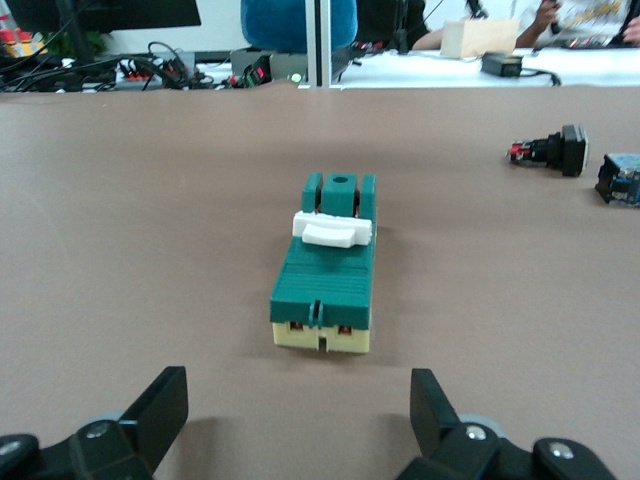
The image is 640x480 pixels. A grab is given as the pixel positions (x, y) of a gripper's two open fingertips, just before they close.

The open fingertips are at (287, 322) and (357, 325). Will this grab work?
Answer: No

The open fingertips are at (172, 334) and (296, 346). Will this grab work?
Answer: No

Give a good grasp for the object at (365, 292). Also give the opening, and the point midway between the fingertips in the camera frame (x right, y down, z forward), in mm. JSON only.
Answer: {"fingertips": [[261, 291], [393, 301]], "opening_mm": 65, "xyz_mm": [2, 25, 190]}

